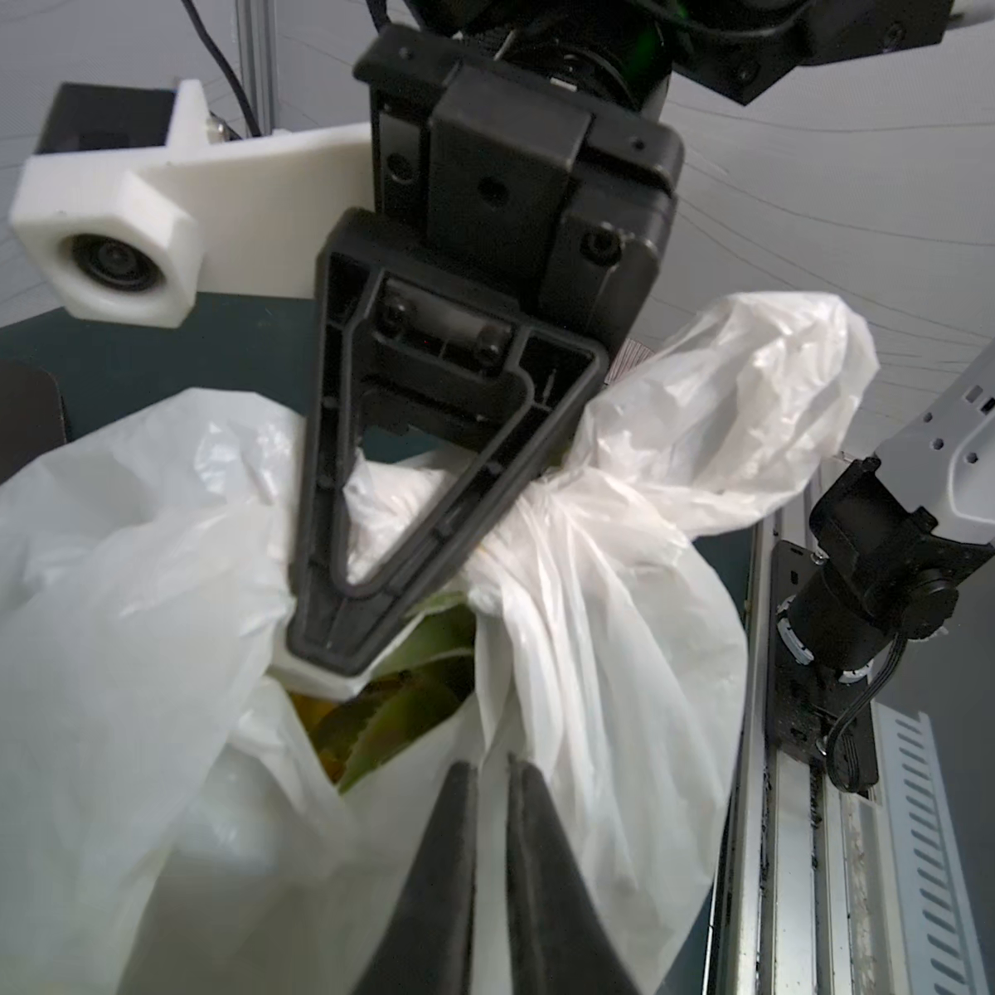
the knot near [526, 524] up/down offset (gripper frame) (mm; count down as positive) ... -32
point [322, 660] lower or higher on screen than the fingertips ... higher
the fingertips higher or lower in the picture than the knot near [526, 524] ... lower
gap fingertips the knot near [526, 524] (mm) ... 45
